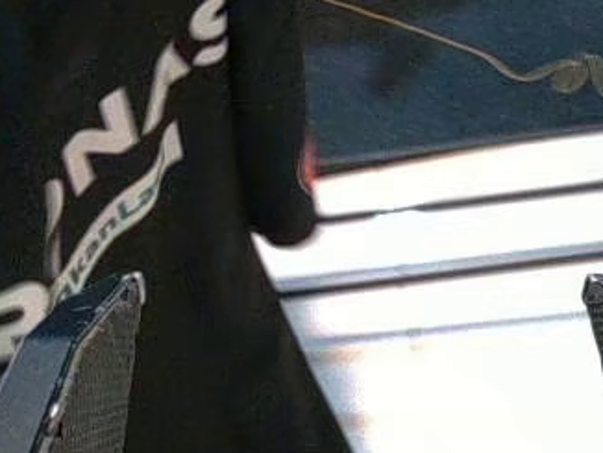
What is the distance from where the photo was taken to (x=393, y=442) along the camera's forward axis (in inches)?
37.63

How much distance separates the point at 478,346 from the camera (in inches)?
39.47

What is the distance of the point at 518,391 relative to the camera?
95.5cm

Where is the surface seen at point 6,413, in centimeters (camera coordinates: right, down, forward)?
(-3.2, 2.0, 8.1)

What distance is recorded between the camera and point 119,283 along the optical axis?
0.10 meters

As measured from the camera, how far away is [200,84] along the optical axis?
43.6 centimetres

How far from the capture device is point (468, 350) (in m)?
1.00

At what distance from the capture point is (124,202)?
41.5cm

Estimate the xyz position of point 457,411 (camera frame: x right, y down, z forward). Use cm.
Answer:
(19.8, 23.4, 96.0)

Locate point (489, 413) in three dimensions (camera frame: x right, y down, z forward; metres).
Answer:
(0.235, 0.234, 0.949)

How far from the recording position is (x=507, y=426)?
0.93m

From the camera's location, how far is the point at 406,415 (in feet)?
3.19
